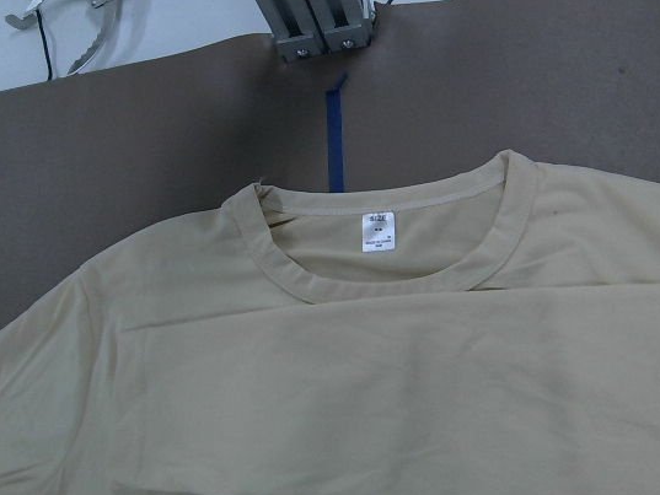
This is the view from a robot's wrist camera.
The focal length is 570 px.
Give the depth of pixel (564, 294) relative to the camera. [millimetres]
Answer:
About 314 mm.
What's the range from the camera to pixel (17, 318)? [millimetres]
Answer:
About 401 mm.
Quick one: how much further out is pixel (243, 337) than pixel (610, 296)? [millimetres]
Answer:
About 49 mm.
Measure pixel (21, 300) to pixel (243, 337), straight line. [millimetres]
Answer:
About 174 mm.
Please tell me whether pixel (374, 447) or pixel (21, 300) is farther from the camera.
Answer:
Pixel (21, 300).
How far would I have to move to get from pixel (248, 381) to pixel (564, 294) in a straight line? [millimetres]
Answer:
About 191 mm.
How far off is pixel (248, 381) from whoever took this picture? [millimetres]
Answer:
About 345 mm.
